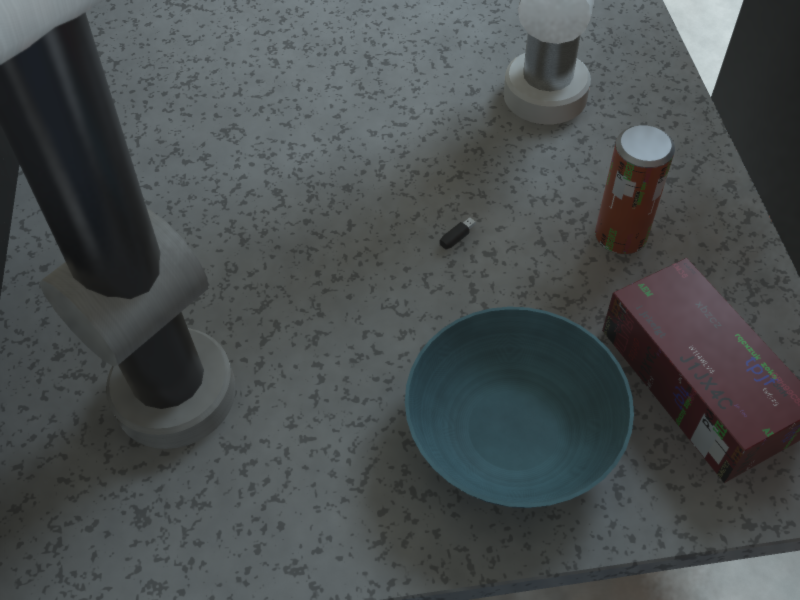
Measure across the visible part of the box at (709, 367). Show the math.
True size ≈ 18.6 cm
Endpoints: (640, 280), (778, 452)
Size in the image = √((778 − 640)² + (452 − 280)²) = 221 px
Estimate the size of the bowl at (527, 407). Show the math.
True size ≈ 19.0 cm
Endpoints: (405, 407), (632, 407)
Size in the image = 632 − 405 = 227 px
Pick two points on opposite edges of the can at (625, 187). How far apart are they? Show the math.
True size ≈ 5.2 cm
Endpoints: (606, 182), (660, 197)
Size in the image = √((660 − 606)² + (197 − 182)²) = 56 px
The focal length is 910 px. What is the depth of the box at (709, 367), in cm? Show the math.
Distance from the camera = focal length × true size / size in the image = 910 × 18.6 / 221 = 76.6 cm
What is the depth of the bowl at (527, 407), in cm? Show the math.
Distance from the camera = focal length × true size / size in the image = 910 × 19.0 / 227 = 76.2 cm
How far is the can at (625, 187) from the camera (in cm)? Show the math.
Distance from the camera = focal length × true size / size in the image = 910 × 5.2 / 56 = 84.5 cm
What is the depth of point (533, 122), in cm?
102.7
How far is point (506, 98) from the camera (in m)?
1.040
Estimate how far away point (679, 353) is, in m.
0.777
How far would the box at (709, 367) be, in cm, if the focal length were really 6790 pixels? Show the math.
Distance from the camera = focal length × true size / size in the image = 6790 × 18.6 / 221 = 571.5 cm
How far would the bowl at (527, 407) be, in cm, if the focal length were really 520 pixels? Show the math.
Distance from the camera = focal length × true size / size in the image = 520 × 19.0 / 227 = 43.5 cm
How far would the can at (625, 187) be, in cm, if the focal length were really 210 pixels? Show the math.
Distance from the camera = focal length × true size / size in the image = 210 × 5.2 / 56 = 19.5 cm
